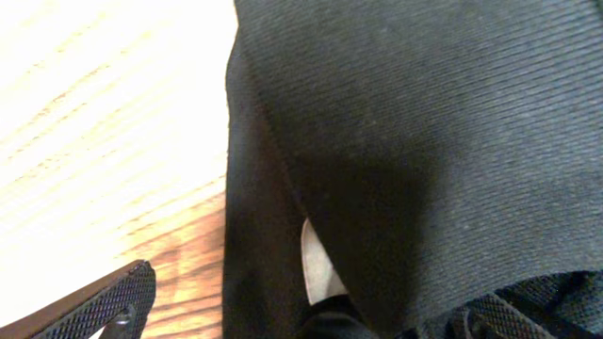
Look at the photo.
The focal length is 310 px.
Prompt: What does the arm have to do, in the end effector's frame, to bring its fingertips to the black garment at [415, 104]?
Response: Right: 3.6 centimetres, then up: 4.9 centimetres, then forward: 2.3 centimetres.

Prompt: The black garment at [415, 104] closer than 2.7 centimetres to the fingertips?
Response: No.

